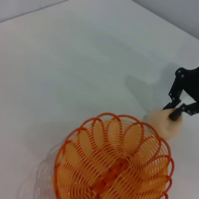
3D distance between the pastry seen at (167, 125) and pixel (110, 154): 11 cm
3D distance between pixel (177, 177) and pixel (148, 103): 16 cm
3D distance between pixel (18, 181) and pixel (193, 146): 31 cm
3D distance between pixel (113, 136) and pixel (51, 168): 12 cm
